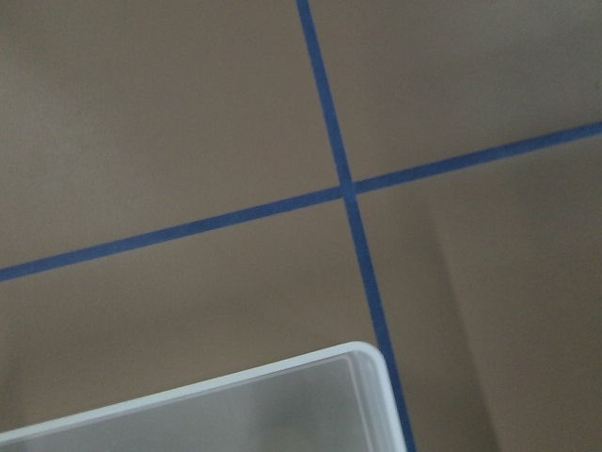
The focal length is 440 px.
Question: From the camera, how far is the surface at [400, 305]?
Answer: 0.322 meters

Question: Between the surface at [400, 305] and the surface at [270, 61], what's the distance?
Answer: 0.221 meters

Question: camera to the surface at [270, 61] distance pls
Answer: 0.361 meters

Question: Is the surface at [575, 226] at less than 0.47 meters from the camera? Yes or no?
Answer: Yes

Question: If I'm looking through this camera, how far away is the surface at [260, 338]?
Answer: 0.326 meters

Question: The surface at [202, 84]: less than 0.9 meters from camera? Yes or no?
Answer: Yes

